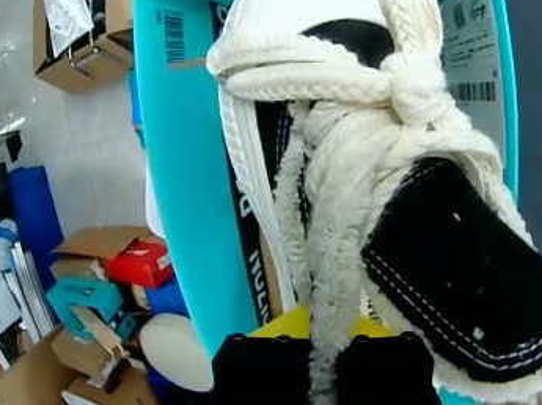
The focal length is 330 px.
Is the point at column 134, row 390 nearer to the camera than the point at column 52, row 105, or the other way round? the point at column 134, row 390
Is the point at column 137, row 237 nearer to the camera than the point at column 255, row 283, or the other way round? the point at column 255, row 283
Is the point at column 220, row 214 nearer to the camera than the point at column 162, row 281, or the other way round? the point at column 220, row 214
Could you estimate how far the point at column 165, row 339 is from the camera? roughly 1.06 metres
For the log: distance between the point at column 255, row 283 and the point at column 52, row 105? roughly 1.74 metres
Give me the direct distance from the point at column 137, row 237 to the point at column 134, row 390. roughly 0.68 metres
